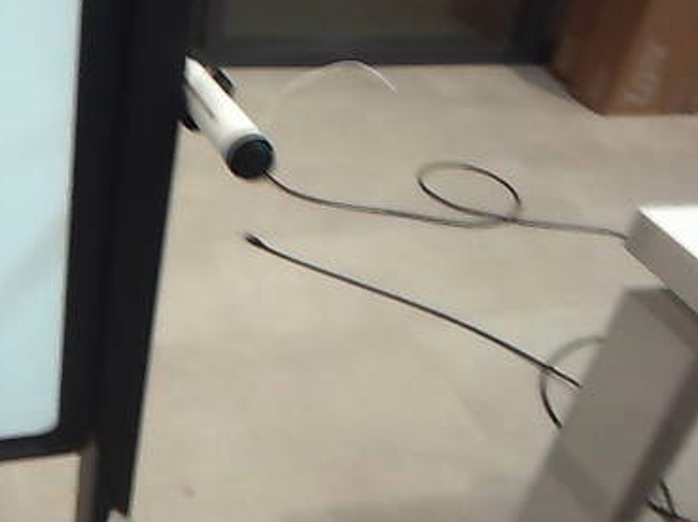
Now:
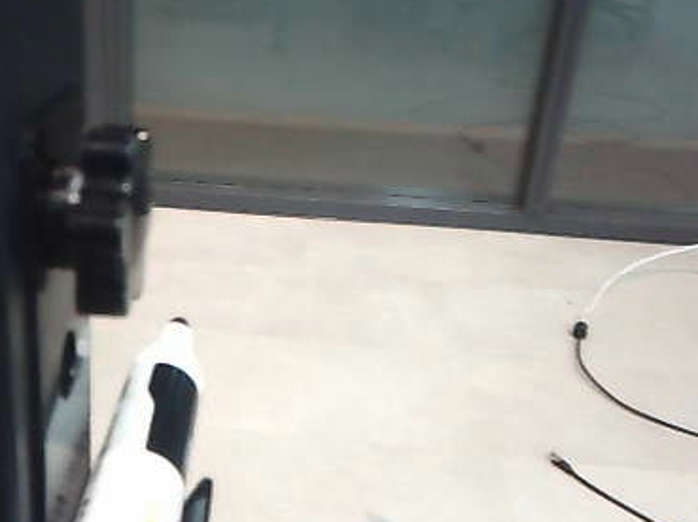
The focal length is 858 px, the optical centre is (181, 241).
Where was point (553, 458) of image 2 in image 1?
[248, 237]
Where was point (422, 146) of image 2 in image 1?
out of view
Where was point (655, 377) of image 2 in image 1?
[313, 169]
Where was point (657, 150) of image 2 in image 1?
out of view
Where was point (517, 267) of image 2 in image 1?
hidden
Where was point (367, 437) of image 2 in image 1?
hidden
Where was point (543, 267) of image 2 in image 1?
hidden
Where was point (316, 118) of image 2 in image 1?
out of view
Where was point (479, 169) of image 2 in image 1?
hidden
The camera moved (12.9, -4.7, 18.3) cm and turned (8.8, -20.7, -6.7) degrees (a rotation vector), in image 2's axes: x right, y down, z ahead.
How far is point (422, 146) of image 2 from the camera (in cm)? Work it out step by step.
Same point in image 1: out of view, so can't triangulate
Estimated depth ≈ 213.8 cm
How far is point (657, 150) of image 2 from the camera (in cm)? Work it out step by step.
Same point in image 1: out of view, so can't triangulate
Estimated depth ≈ 208.8 cm
